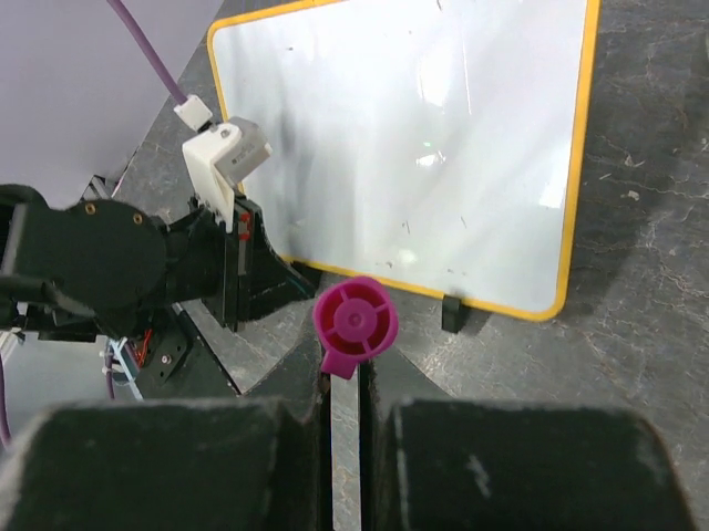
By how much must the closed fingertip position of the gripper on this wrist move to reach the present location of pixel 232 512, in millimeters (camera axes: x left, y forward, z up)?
(8, -112, -3)

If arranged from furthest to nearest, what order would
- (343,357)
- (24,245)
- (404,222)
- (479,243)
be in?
(404,222), (479,243), (24,245), (343,357)

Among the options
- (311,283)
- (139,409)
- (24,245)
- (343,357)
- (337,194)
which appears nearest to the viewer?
(139,409)

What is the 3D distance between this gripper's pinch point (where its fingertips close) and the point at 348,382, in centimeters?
25.1

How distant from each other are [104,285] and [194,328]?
304 millimetres

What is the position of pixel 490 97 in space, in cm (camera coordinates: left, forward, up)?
(-7.9, 24.9, 9.7)

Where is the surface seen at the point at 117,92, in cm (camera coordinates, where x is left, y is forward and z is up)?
(36.6, 67.0, 27.2)

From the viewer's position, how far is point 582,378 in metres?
0.291

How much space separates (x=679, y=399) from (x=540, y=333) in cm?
8.8

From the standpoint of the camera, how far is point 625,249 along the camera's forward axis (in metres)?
0.292

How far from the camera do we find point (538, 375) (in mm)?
305

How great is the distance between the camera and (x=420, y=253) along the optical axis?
1.056 feet

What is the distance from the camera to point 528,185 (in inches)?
10.01

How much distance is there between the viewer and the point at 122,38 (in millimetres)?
629

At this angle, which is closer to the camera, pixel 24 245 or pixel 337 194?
pixel 24 245

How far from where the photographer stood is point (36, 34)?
0.569 metres

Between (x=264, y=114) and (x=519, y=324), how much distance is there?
0.863 ft

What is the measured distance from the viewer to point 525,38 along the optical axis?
22.6 cm

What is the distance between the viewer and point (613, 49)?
12.64 inches

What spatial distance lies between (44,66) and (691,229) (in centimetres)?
76.4

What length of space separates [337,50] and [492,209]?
150 millimetres

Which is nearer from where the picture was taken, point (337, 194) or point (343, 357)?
point (343, 357)

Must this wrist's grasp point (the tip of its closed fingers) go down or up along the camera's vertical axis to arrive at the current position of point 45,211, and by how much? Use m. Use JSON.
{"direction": "up", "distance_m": 0.044}

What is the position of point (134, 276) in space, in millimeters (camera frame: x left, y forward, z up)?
(115, 228, -5)

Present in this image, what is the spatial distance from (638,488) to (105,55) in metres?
0.783

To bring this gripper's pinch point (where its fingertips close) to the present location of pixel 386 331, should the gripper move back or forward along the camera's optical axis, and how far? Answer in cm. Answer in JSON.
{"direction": "back", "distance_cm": 5.4}

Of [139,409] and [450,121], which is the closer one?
[139,409]
